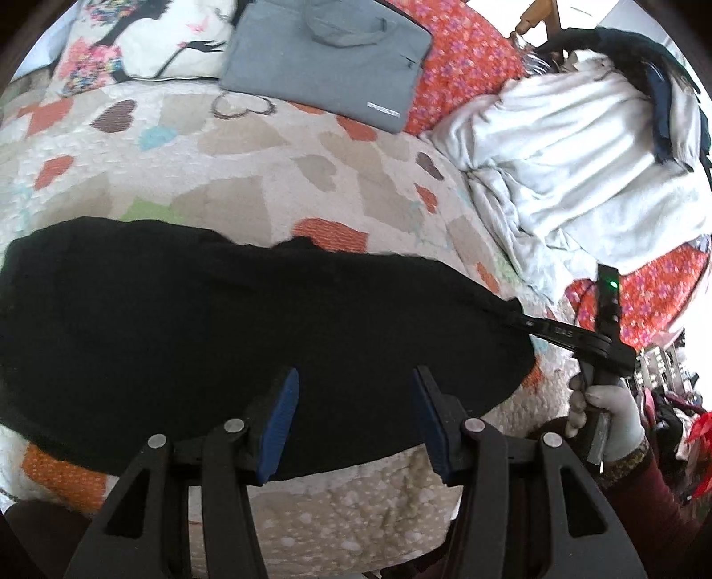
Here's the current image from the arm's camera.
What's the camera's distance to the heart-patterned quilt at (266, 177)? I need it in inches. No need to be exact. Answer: 10 in
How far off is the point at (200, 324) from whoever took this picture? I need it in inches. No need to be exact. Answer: 6 in
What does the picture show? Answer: A black garment or cloth lies on a heart-patterned bedspread, with a gripper in front and a gloved hand holding a second gripper at its right end.
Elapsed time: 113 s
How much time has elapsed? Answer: 113 seconds have elapsed.
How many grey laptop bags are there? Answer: There is one grey laptop bag.
